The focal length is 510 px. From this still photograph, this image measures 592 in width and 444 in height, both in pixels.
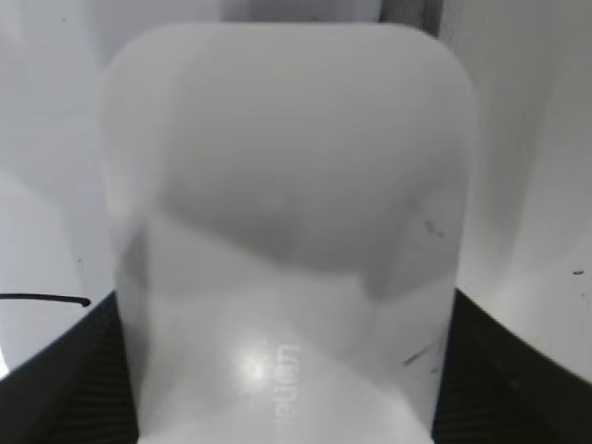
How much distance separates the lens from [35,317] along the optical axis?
0.510 ft

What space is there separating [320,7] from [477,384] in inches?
3.36

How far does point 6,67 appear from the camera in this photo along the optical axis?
0.394ft

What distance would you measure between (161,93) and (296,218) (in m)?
0.029

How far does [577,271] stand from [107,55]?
15.3cm

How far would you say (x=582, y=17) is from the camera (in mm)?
129

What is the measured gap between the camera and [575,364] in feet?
0.618

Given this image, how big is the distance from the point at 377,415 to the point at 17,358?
0.119m

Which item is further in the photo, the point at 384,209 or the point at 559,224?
the point at 559,224

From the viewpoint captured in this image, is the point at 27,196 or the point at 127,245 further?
the point at 27,196

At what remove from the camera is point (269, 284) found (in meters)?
0.090

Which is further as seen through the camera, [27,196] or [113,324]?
[27,196]

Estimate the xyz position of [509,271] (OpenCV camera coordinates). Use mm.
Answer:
(68, 16, 166)

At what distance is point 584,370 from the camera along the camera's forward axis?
190mm

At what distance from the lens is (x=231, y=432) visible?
0.341 feet

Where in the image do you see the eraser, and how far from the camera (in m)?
[288,209], 0.084 m

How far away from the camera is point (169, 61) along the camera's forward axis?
0.253ft

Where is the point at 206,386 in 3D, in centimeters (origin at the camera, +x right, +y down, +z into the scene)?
(-1.7, 3.1, 10.0)
